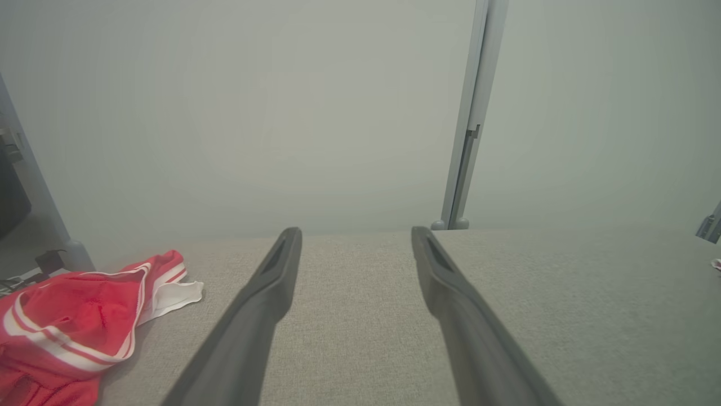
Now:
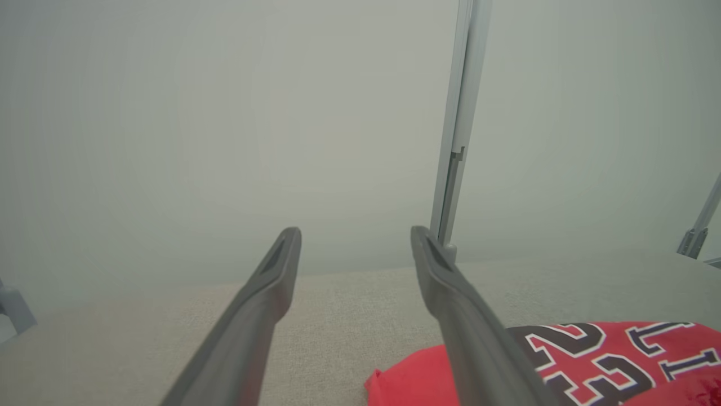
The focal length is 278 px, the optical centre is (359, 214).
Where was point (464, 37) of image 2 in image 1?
[483, 18]
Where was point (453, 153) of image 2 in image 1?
[468, 131]
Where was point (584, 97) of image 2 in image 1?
[601, 77]
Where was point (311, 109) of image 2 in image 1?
[337, 87]
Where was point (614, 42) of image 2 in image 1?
[635, 22]
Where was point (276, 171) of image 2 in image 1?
[304, 144]
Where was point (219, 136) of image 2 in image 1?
[256, 111]
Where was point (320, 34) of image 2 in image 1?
[346, 17]
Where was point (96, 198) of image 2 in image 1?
[150, 165]
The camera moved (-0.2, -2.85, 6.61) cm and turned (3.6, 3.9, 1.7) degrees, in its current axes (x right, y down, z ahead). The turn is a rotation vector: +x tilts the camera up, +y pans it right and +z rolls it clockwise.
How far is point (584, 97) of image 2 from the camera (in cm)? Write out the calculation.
In image 1: (601, 77)
Lens distortion: too large to triangulate
Estimated depth ≈ 66.1 cm
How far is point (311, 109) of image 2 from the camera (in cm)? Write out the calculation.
In image 1: (337, 87)
Lens distortion: small
Without the rotation = (337, 87) rotated by (-3.6, -3.9, -1.7) degrees = (315, 108)
Shift in x = 315 − 311 = 4 px, too small to triangulate
Estimated depth ≈ 55.5 cm
